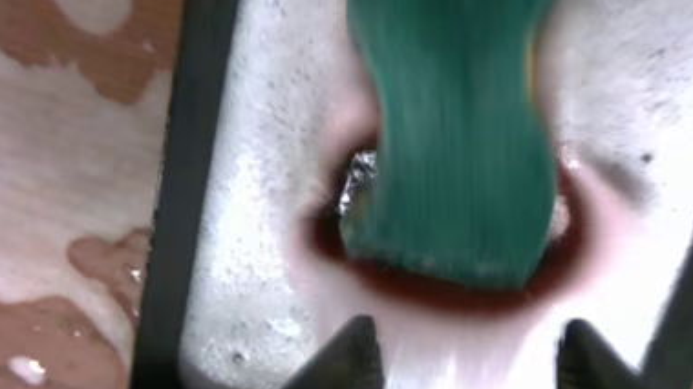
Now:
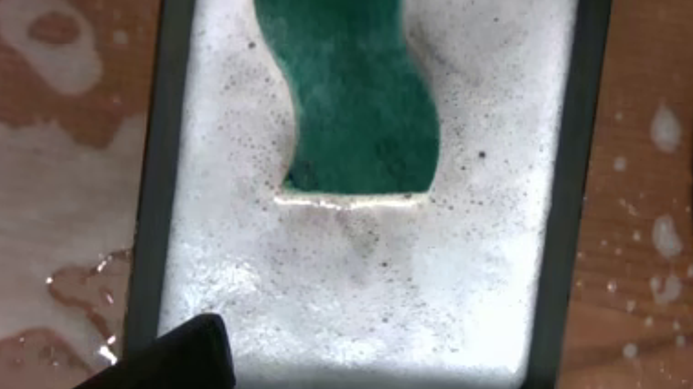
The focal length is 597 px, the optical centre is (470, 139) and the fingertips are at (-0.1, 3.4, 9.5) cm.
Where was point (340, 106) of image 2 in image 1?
[433, 142]
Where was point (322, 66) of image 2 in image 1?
[421, 86]
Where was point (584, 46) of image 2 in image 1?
out of view
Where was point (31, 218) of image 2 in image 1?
[49, 175]
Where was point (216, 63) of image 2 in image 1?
[274, 21]
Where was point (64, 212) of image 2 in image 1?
[86, 174]
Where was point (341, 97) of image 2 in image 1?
[436, 131]
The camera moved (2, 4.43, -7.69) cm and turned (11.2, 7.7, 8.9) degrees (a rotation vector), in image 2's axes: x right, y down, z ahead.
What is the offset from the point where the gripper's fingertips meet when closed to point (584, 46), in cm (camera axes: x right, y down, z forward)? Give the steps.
Match in image 1: out of view, so can't triangulate
Estimated depth ≈ 29.3 cm
Right of the camera = (x - centre x) · depth / focal length = (584 - 470) · 29.3 / 597 = 5.6 cm
Down from the camera = (y - centre y) · depth / focal length = (46 - 139) · 29.3 / 597 = -4.6 cm
From the fingertips = (right, down, depth) - fingertips = (5.6, -4.6, 29.3) - (-0.1, 3.4, 9.5) = (5.7, -8.0, 19.8) cm
If I closed now, would that point be between the fingertips? no
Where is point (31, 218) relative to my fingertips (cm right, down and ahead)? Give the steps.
Match in image 1: (49, 175)
Lens distortion: small
Without the rotation = (49, 175) rotated by (-11.2, -7.7, -8.9) degrees = (-86, 390)
Disparity in y = 390 - 218 = 172 px
Pixels from centre = 390 - 139 = 251 px
Depth = (focal length · move down - pixels from centre · move ahead) / disparity = (597 · 4.43 - 251 · (-7.69)) / 172 = (2644.71 - (-1930.19)) / 172 = 4574.9 / 172 = 26.6 cm
Right of the camera ≈ -19.8 cm
Down from the camera ≈ 3.6 cm
From the fingertips = (right, down, depth) - fingertips = (-19.8, 3.6, 26.6) - (-0.1, 3.4, 9.5) = (-19.7, 0.2, 17.1) cm
If I closed now, would that point be between the fingertips? no
